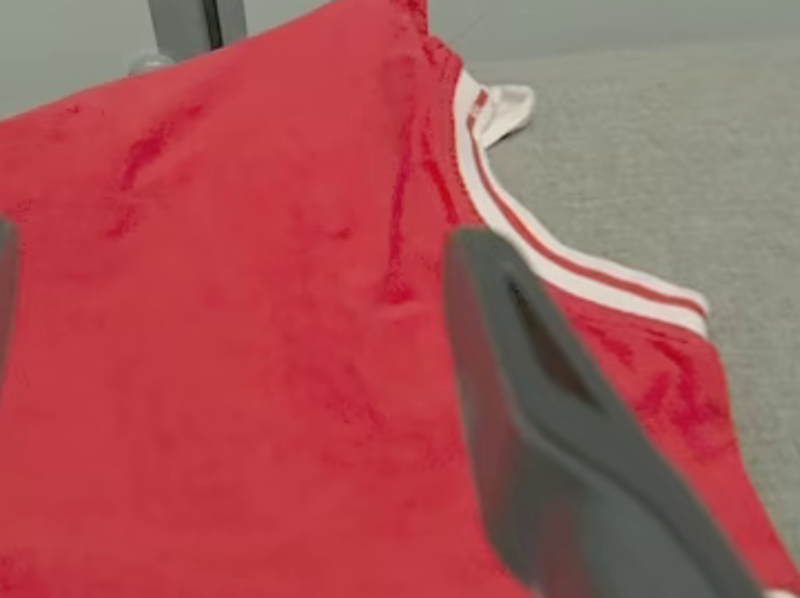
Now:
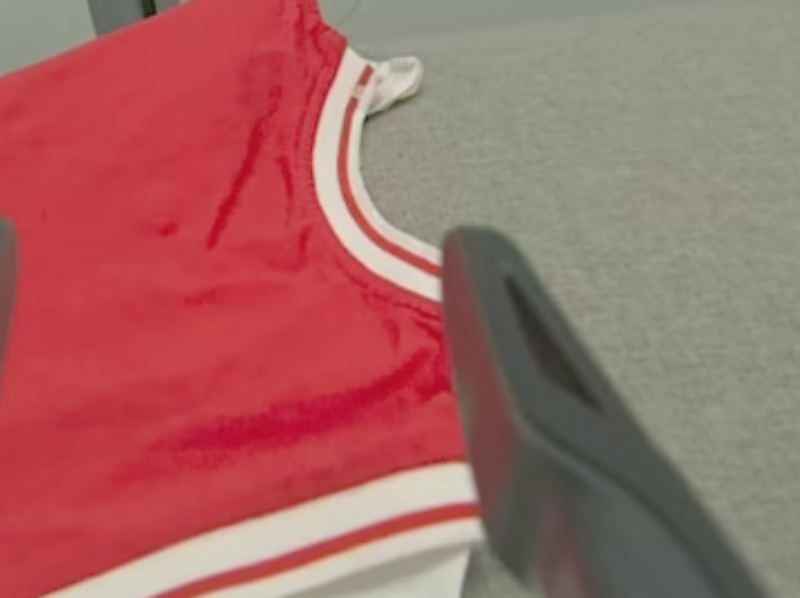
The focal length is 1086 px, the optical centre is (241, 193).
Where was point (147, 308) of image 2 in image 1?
[230, 359]
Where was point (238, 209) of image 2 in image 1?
[325, 250]
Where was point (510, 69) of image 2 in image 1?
[609, 103]
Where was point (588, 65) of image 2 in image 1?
[693, 101]
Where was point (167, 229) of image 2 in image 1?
[250, 270]
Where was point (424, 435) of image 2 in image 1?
hidden
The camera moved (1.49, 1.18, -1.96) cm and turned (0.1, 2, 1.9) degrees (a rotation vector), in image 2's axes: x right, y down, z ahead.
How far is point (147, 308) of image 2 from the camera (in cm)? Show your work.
Match in image 1: (230, 359)
Lens distortion: small
Without the rotation = (230, 359) rotated by (-0.1, -2, -1.9) degrees = (198, 362)
Shift in y = 362 − 308 = 54 px
Pixels from centre = 362 − 193 = 169 px
Depth = (focal length × move down − pixels from centre × move ahead) ÷ shift = (1086 × 1.18 − 169 × (-1.96)) ÷ 54 = (1281.48 − (-331.24)) ÷ 54 = 1612.72 ÷ 54 = 29.9 cm
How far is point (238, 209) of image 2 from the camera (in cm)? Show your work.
Match in image 1: (325, 250)
Lens distortion: small
Without the rotation = (325, 250) rotated by (-0.1, -2, -1.9) degrees = (289, 250)
Shift in x = 289 − 238 = 51 px
Pixels from centre = 289 − 241 = 48 px
Depth = (focal length × move right − pixels from centre × move ahead) ÷ shift = (1086 × 1.49 − 48 × (-1.96)) ÷ 51 = (1618.14 − (-94.08)) ÷ 51 = 1712.22 ÷ 51 = 33.6 cm
